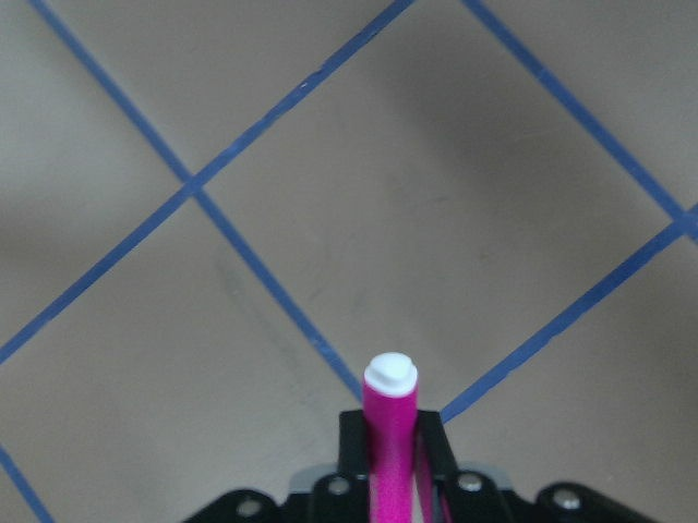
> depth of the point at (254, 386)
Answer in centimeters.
Around 35.6cm
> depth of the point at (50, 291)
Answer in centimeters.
Around 37.8cm
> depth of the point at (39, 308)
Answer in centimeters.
Around 37.8cm
